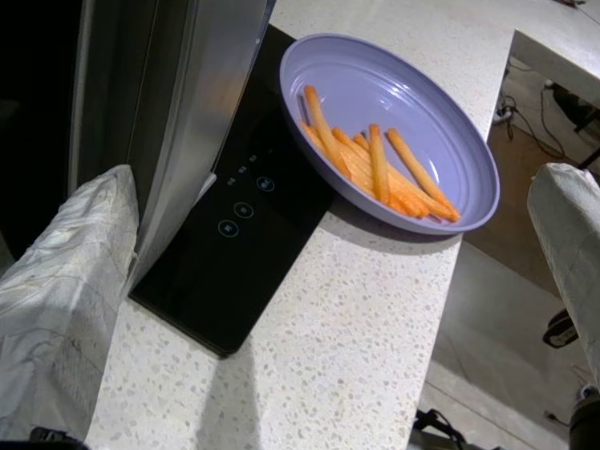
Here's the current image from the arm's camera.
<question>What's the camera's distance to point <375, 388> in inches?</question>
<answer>approximately 11.1 inches</answer>
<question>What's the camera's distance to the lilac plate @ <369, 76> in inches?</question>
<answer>approximately 18.0 inches</answer>
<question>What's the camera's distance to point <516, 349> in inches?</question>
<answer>approximately 57.6 inches</answer>
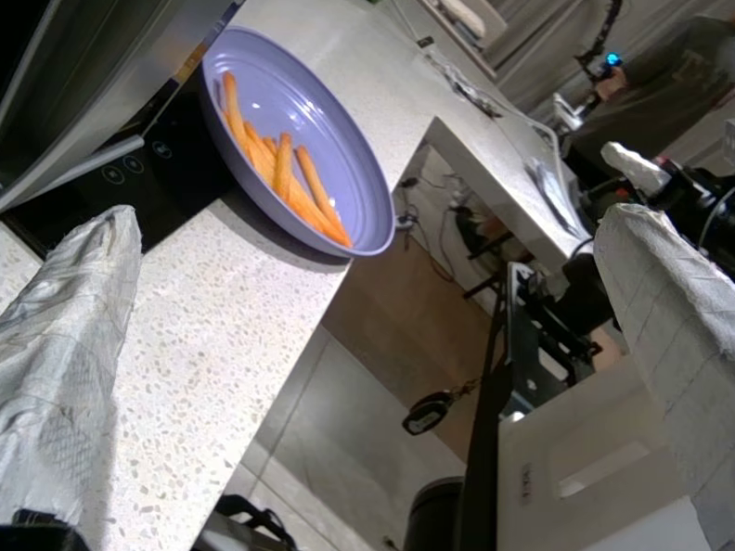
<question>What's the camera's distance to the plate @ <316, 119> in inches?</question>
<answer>approximately 19.9 inches</answer>
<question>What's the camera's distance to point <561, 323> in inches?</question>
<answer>approximately 29.1 inches</answer>
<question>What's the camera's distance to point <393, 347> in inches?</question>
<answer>approximately 75.6 inches</answer>
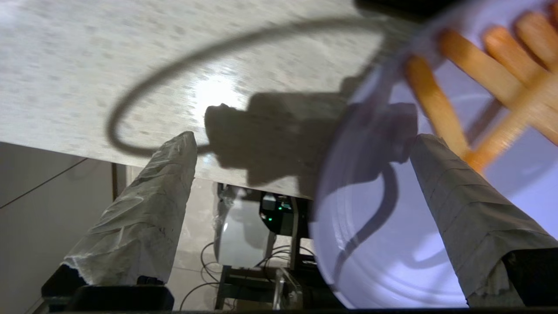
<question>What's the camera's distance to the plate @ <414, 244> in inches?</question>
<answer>approximately 6.4 inches</answer>
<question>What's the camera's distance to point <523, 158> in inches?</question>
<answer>approximately 5.6 inches</answer>
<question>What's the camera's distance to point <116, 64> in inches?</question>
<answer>approximately 5.3 inches</answer>
